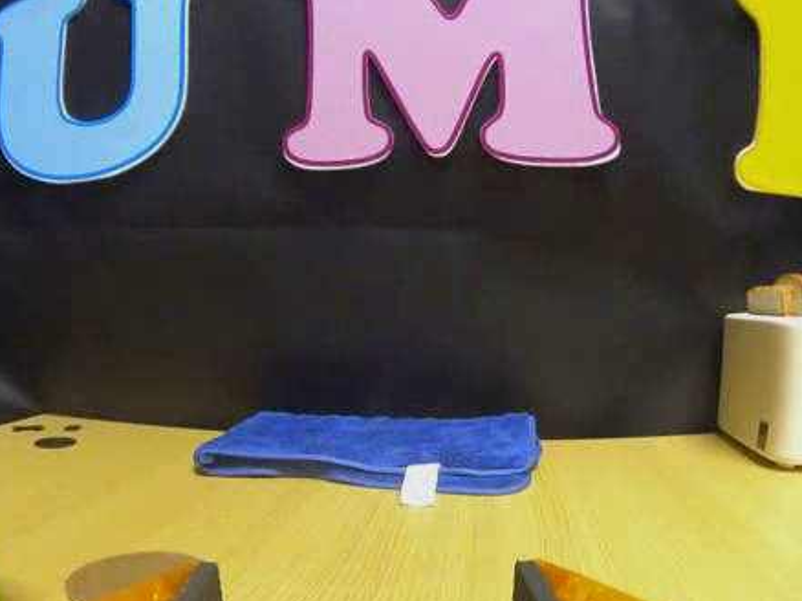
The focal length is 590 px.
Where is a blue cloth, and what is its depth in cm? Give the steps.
Location: (343, 448)
Edges: (196, 453), (539, 453)
Apparent size = 539 − 196 = 343 px
True size ≈ 36.0 cm
Depth = focal length × true size ÷ apparent size = 590 × 36.0 ÷ 343 = 61.9 cm
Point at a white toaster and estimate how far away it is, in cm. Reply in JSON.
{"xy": [799, 361], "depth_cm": 46.6}
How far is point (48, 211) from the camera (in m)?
0.683
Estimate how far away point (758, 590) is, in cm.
26.6
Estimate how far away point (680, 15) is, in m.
0.533
